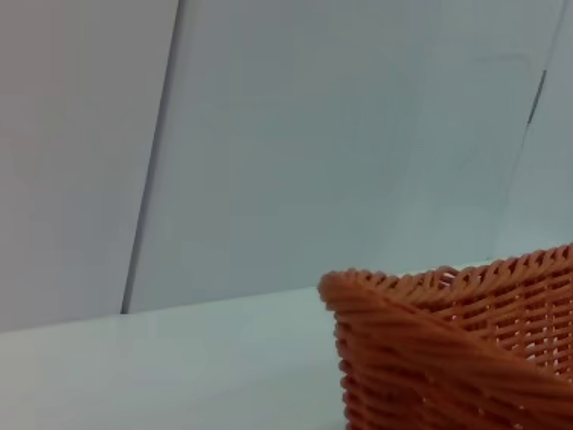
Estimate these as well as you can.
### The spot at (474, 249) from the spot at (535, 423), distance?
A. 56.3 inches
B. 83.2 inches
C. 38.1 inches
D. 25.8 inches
D. 25.8 inches

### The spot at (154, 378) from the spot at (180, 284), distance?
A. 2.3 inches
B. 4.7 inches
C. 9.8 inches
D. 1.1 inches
B. 4.7 inches

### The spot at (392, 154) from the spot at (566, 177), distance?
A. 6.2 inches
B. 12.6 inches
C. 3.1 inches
B. 12.6 inches

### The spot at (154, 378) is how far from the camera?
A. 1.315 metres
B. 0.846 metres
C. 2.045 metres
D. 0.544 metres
D. 0.544 metres

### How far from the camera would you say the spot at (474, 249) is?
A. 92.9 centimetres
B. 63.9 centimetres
A. 92.9 centimetres

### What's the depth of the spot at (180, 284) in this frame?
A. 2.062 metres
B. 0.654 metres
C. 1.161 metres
B. 0.654 metres

